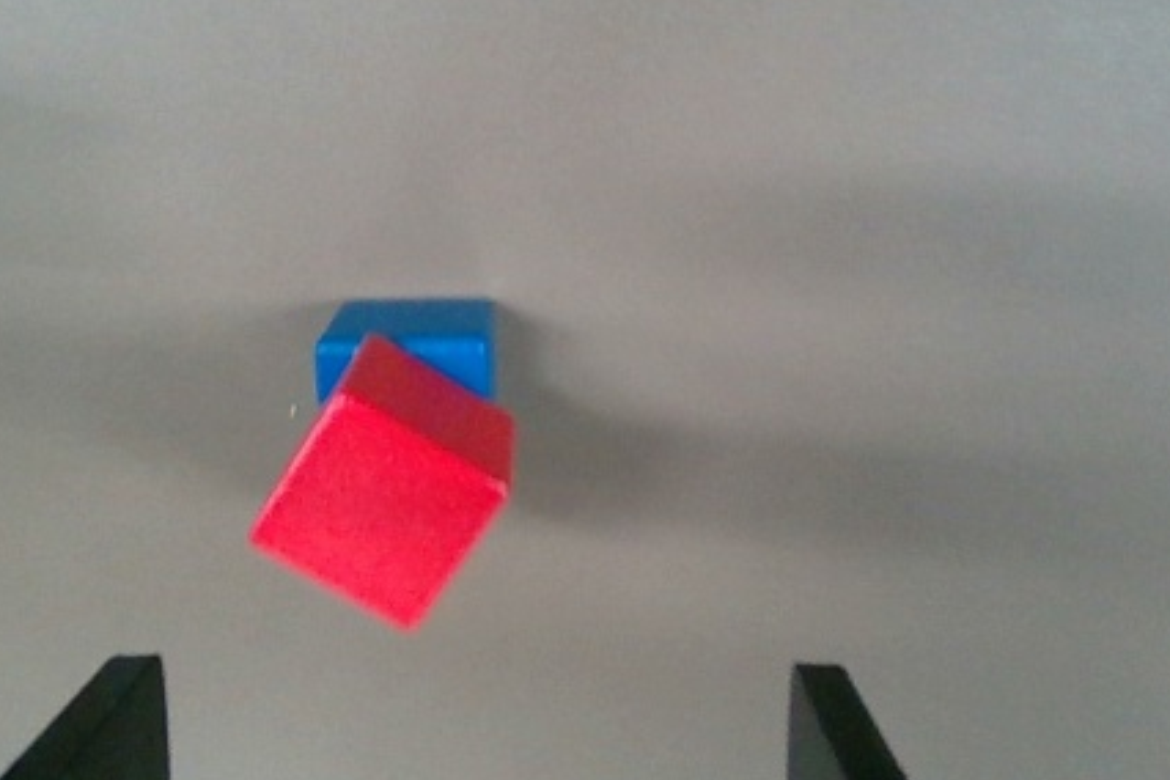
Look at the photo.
If this photo were flipped top-to-bottom, on which side would the red block at (396, 484) appear, left or right?
A. right B. left
B
If this photo were printed as a transparency, would the red block at (396, 484) appear on the left or right when viewed face-up?
A. left B. right
A
Sweeping your gaze down the frame from its upper edge, which would you notice first, the blue block at (451, 333) or the red block at (396, 484)?
A. the red block B. the blue block
B
